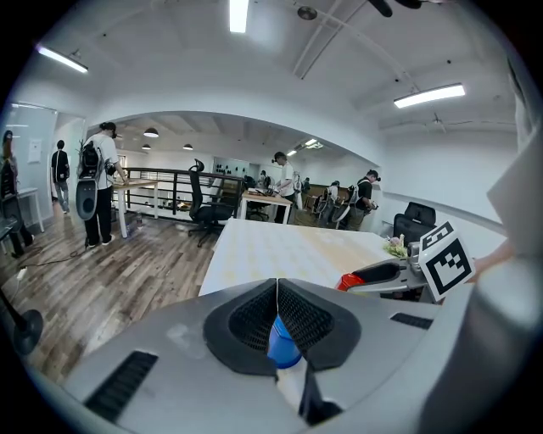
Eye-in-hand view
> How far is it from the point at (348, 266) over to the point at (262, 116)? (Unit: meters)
2.60 meters.
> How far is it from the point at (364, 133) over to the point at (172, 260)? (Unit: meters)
4.39 meters.
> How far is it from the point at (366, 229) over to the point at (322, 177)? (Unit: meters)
2.90 meters.
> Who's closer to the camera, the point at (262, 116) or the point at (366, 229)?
The point at (262, 116).
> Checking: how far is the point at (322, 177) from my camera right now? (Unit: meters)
5.16 meters.
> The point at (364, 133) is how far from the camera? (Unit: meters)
2.42 meters.
